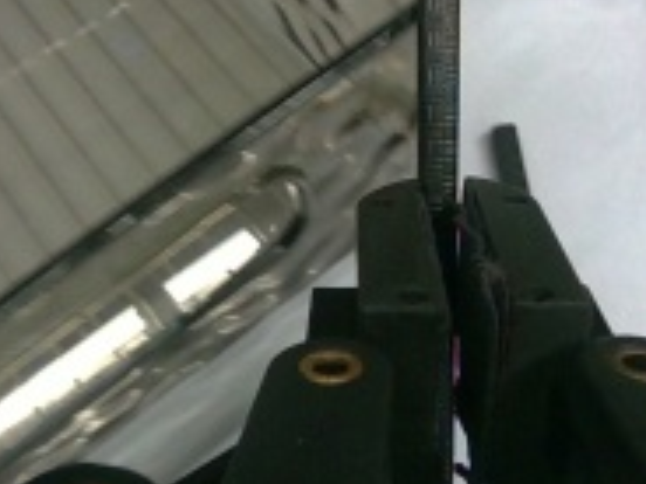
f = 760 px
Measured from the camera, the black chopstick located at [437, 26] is 10 cm away.
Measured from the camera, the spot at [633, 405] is 7 cm away.
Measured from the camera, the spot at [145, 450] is 17 cm away.
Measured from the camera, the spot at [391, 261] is 8 cm away.
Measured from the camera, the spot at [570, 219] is 18 cm away.
